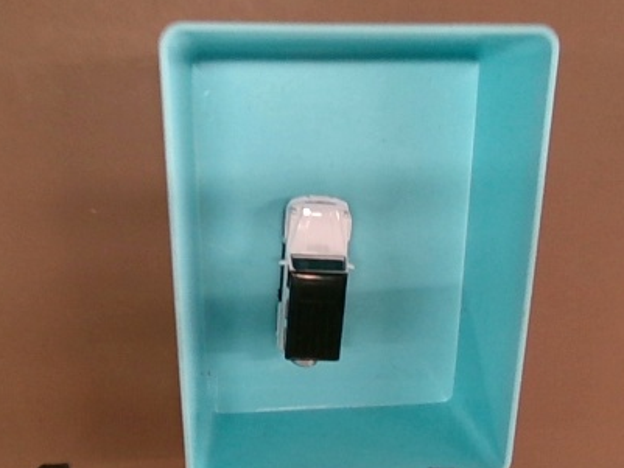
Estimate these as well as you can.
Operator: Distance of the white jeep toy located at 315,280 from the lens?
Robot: 0.428 m
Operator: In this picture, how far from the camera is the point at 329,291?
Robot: 0.431 m
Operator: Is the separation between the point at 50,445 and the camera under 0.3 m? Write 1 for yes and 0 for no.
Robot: 0
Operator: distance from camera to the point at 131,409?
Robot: 0.505 m
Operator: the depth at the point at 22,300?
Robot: 0.472 m
